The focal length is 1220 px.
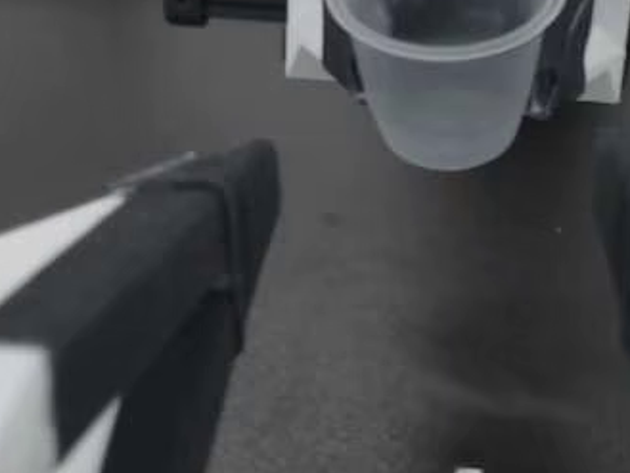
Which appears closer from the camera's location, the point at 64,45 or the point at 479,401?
the point at 479,401

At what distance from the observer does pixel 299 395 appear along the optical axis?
0.444 m

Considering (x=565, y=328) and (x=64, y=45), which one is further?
(x=64, y=45)

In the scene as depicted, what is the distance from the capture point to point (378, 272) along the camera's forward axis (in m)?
0.497

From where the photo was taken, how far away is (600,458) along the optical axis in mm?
417

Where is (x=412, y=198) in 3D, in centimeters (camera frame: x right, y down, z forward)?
(4.3, -1.7, 53.5)

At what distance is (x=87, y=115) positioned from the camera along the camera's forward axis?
23.28 inches

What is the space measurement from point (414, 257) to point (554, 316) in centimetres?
6.5

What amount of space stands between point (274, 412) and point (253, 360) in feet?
0.089

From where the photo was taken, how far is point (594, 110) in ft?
1.921

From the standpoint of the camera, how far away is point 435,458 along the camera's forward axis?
419mm

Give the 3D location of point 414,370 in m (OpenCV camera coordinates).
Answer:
(0.037, 0.049, 0.452)

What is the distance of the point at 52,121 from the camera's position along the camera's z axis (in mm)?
587

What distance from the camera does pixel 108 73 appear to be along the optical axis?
2.040 ft

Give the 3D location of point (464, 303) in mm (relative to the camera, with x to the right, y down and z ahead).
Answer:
(59, 26, 481)

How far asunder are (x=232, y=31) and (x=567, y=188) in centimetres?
21.4

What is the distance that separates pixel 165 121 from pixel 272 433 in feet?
0.676

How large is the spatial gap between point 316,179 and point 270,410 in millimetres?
141

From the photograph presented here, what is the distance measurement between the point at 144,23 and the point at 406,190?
7.98 inches

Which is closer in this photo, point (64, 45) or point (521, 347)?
point (521, 347)

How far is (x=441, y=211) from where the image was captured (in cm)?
52.7
